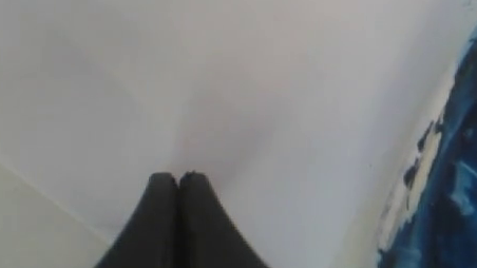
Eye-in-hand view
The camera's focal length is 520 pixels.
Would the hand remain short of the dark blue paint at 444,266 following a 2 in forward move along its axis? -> No.
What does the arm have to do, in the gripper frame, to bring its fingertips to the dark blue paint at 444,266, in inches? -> 3.1 to the right, 1.4 down, 1.0 forward
